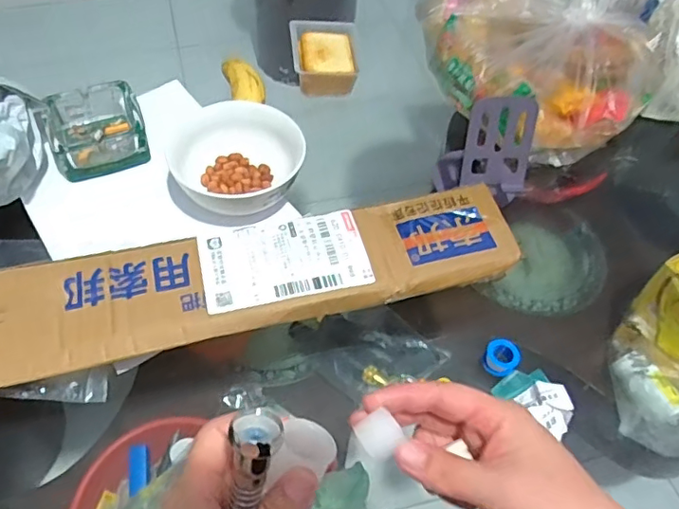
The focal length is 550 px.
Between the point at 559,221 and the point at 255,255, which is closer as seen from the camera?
the point at 255,255

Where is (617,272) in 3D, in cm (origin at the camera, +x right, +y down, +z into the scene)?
(34.0, 2.2, 70.8)

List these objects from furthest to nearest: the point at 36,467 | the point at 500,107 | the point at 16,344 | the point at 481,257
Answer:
the point at 36,467
the point at 500,107
the point at 481,257
the point at 16,344

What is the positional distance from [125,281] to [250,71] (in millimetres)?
293

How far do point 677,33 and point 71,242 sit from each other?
61.9 centimetres

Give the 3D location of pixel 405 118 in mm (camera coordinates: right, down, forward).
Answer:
(139, -291, 1191)

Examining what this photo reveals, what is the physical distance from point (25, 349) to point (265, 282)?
7.01 inches

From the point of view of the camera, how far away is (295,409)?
618 millimetres

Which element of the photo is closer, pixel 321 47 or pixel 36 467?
pixel 321 47

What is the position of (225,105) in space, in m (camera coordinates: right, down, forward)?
(-0.112, -0.145, 0.531)

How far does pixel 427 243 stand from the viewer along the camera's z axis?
44.9 centimetres

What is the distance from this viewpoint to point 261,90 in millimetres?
581

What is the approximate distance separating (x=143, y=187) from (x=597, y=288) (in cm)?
54.7

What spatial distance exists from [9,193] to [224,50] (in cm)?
103.3

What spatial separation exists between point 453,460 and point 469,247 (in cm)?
20.1

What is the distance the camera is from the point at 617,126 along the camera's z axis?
0.563m

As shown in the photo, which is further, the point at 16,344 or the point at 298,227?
the point at 298,227

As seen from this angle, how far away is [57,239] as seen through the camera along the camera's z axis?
47.8 centimetres

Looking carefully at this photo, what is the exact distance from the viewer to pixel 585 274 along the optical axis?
72.5 centimetres

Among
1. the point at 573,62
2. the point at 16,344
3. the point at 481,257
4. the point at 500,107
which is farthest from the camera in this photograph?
the point at 573,62

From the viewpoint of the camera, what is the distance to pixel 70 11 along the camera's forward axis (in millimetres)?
1363

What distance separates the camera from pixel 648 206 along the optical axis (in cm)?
72.4

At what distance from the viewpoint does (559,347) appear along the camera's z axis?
66.8 cm
